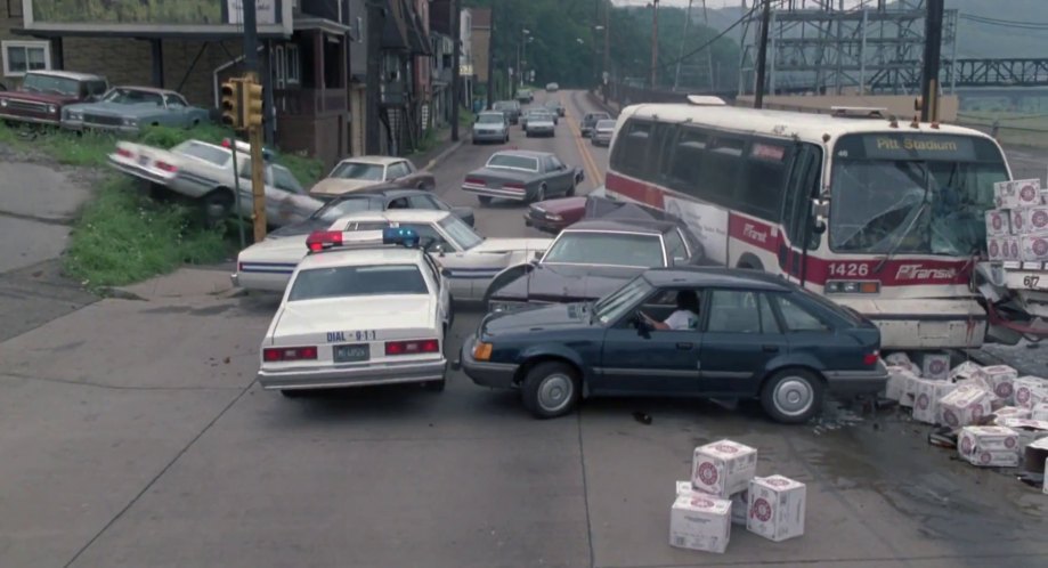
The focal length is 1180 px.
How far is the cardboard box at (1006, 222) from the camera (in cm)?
1244.5
